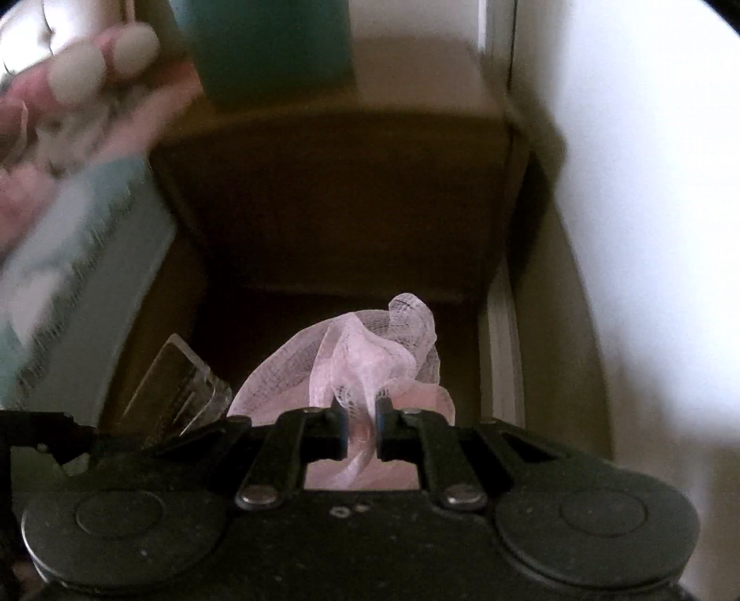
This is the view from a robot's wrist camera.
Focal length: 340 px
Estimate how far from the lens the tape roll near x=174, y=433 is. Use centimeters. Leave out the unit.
not found

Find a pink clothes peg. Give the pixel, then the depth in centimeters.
can't see any pink clothes peg

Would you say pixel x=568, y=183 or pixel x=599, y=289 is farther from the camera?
pixel x=568, y=183

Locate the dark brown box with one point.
x=333, y=184

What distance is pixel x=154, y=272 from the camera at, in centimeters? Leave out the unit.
44.4

